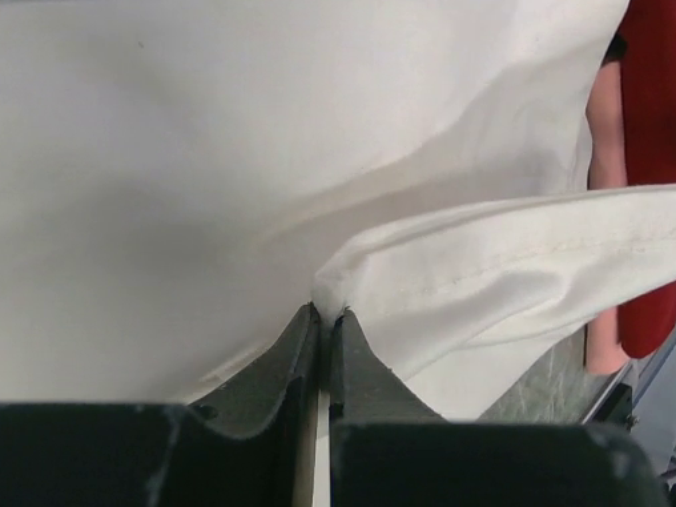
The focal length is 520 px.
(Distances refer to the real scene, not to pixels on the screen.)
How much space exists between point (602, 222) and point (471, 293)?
0.058 m

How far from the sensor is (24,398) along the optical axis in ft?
0.485

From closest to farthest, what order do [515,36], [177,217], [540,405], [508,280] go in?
[177,217]
[508,280]
[515,36]
[540,405]

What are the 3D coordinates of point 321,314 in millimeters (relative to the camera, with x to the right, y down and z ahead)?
(-4, 16, 140)

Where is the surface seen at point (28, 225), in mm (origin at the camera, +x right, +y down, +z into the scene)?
(-83, -7, 140)

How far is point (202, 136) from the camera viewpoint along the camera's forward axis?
6.59 inches

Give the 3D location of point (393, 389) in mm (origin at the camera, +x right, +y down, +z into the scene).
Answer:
(9, 23, 88)

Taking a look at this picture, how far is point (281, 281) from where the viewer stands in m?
0.197

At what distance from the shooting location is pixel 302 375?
0.308ft

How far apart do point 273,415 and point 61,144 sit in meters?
0.108

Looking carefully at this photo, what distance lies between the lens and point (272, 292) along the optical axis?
0.195 meters

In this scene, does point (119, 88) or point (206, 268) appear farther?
point (206, 268)

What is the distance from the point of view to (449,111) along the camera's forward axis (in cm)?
23.5

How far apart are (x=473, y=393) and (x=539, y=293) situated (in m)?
0.112

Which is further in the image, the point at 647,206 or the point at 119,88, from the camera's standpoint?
the point at 647,206

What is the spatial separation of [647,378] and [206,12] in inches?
21.93

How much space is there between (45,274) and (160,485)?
0.424 ft

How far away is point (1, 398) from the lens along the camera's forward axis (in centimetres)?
14.4

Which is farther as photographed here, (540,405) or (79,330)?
(540,405)

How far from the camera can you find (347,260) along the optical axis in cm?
15.5

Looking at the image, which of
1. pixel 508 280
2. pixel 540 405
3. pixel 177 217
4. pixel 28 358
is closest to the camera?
pixel 28 358

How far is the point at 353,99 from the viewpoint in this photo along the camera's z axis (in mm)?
202

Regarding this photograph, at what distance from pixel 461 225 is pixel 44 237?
127mm
